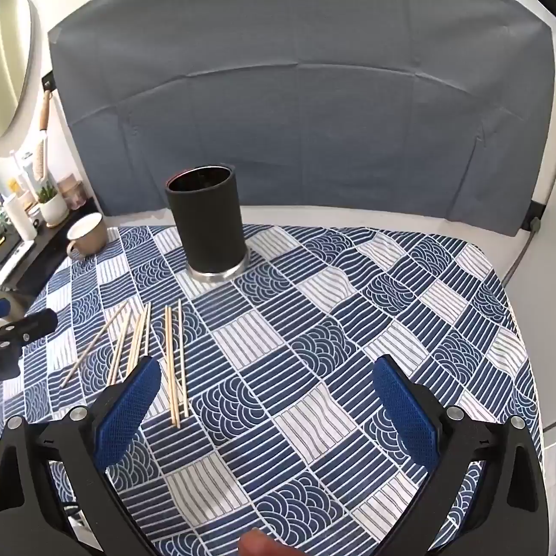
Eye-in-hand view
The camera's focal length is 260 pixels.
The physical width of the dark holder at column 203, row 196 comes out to 9.8 centimetres.
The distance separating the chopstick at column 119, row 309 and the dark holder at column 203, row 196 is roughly 24.2 centimetres.
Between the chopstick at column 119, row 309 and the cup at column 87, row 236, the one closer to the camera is the chopstick.
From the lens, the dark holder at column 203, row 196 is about 32.9 centimetres away.
